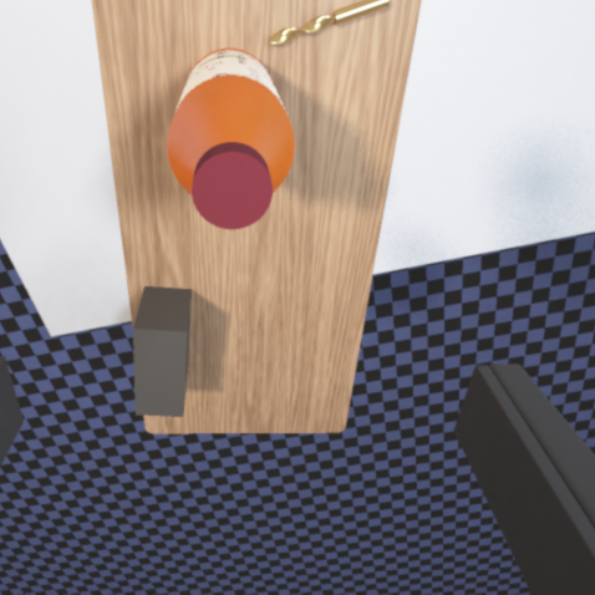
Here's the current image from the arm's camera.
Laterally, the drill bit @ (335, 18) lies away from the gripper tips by 5.6 cm right.
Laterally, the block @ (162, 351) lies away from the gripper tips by 5.9 cm left.
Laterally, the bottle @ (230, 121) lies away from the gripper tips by 0.5 cm left.
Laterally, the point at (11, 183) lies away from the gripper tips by 17.0 cm left.
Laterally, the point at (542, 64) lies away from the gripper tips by 19.7 cm right.
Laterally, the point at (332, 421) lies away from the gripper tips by 9.5 cm right.
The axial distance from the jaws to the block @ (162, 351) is 23.7 cm.
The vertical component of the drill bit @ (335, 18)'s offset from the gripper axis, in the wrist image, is 4.2 cm up.
